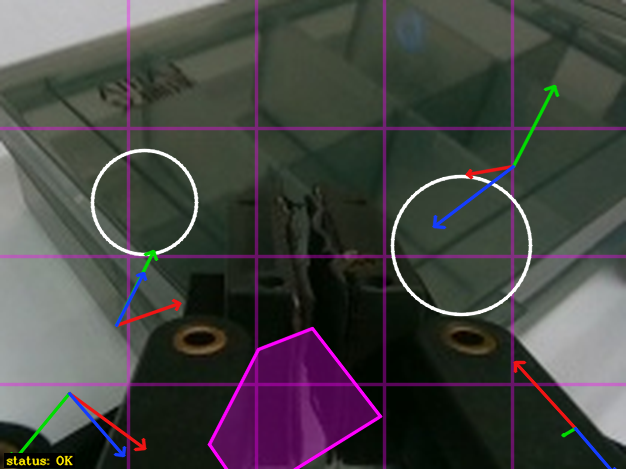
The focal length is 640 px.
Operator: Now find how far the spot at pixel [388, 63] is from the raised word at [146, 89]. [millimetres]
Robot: 97 mm.
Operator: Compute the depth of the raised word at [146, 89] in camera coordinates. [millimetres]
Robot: 198 mm.
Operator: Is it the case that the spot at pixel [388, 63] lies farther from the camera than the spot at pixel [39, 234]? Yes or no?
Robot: Yes.
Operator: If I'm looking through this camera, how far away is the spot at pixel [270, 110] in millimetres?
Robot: 234 mm.
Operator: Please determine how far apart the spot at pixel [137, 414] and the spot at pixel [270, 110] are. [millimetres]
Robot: 187 mm.
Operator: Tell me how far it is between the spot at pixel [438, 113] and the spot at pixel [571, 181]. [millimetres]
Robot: 46 mm.
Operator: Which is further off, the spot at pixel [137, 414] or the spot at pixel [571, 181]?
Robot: The spot at pixel [571, 181].
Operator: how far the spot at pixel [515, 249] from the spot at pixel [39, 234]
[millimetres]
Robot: 139 mm.
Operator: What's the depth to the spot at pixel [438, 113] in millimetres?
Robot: 207 mm.
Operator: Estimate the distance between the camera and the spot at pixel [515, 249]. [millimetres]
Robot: 183 mm.
